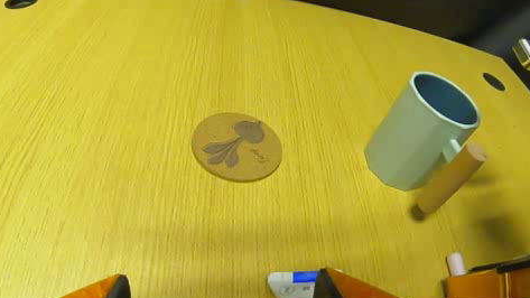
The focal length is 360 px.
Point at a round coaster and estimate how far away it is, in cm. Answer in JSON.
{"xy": [233, 140], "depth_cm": 32.0}
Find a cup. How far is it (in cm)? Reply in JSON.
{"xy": [428, 127], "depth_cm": 25.3}
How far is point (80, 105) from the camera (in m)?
0.32
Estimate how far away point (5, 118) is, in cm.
29.2
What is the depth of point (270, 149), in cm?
32.2
